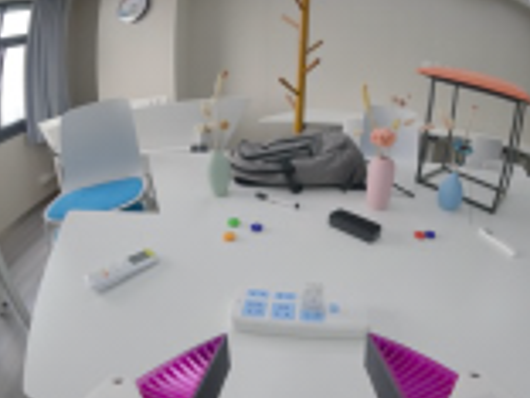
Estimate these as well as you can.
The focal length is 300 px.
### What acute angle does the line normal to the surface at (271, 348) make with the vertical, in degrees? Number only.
0

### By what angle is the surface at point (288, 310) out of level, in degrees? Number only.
1

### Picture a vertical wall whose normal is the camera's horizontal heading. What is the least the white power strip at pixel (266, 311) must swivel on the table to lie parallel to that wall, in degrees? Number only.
9

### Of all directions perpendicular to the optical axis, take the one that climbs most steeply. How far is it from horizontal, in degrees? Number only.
67

